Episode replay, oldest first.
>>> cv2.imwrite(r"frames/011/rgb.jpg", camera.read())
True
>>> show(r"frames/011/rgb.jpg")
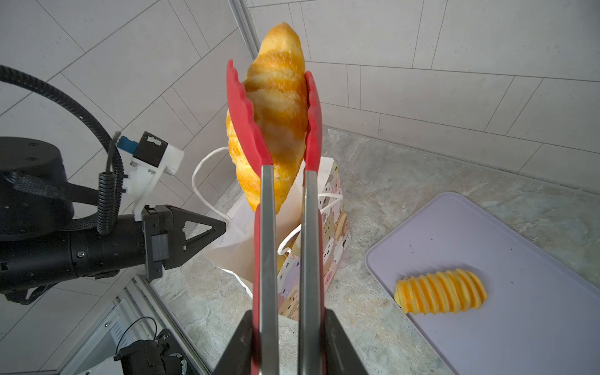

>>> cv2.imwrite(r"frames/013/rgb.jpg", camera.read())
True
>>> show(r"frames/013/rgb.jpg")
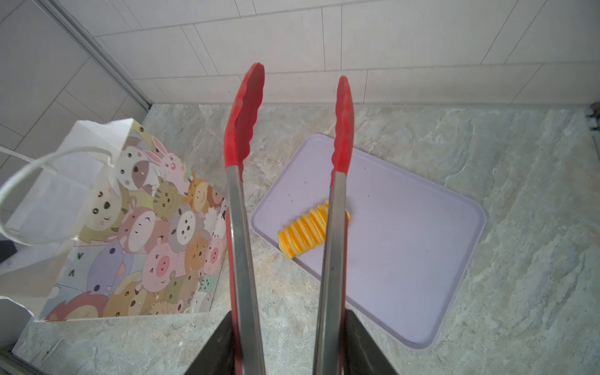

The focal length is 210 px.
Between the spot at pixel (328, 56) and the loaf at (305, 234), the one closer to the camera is the loaf at (305, 234).
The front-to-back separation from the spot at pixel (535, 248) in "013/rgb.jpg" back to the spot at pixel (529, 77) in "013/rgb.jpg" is 7.0 cm.
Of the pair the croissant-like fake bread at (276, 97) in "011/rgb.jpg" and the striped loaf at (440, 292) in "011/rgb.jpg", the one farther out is the striped loaf.
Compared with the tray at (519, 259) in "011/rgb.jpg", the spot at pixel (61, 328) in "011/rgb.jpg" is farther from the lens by 15.2 cm.
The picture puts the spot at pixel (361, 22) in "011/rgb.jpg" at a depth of 46.2 cm.
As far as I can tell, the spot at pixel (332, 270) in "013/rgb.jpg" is 8.5 cm from the camera.
